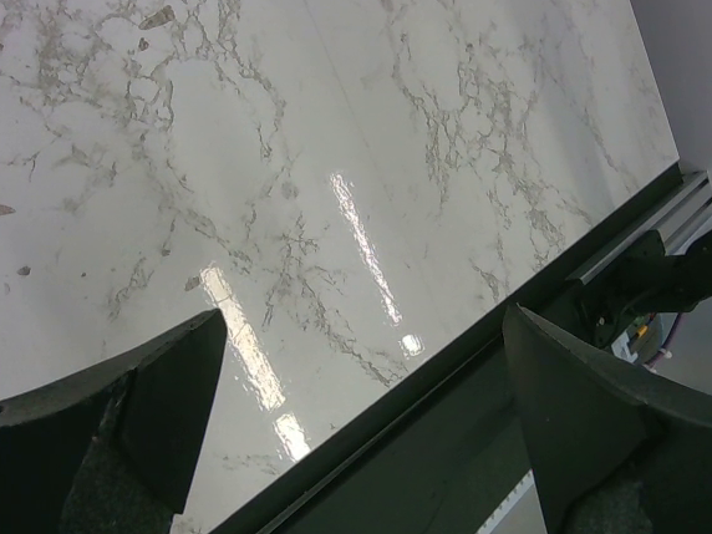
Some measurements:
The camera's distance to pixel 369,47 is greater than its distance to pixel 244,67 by 2 inches.
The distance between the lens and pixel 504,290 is 18 inches.
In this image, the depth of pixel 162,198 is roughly 12 inches.
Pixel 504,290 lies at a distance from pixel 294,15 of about 12 inches.
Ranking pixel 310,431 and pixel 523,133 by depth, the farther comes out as pixel 523,133.
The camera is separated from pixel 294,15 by 14 inches.
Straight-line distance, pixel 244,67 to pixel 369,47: 4 inches.
